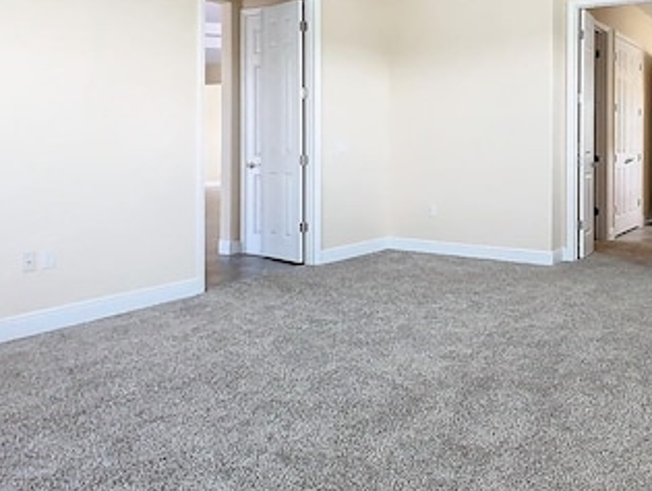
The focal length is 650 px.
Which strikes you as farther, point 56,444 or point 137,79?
point 137,79

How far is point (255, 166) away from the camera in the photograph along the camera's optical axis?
626cm

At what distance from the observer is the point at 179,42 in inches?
177

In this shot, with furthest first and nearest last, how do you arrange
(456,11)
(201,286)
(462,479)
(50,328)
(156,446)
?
(456,11) → (201,286) → (50,328) → (156,446) → (462,479)

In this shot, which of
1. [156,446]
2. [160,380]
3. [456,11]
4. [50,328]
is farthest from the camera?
[456,11]

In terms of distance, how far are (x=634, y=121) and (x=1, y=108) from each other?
6.78 meters

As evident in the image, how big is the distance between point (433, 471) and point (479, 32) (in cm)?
448

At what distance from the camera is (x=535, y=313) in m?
3.99

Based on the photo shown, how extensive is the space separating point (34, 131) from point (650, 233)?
6.62 meters

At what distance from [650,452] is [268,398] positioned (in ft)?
4.96

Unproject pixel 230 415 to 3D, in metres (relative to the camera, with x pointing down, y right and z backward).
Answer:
(0.65, -0.35, -2.76)

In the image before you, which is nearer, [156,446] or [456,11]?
[156,446]

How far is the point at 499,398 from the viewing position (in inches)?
108

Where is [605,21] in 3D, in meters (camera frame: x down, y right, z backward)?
(-2.43, 3.05, -6.47)

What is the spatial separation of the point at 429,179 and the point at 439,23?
1.49 m

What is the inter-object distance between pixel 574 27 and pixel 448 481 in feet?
15.1

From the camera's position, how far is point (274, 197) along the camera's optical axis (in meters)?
6.11

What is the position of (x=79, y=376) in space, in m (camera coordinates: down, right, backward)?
(0.57, -1.09, -3.30)

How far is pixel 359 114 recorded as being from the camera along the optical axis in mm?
6043

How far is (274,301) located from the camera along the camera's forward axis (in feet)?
15.0

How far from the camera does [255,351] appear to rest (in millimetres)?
3538

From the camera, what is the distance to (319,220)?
581 centimetres

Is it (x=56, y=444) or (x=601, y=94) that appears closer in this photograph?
(x=56, y=444)
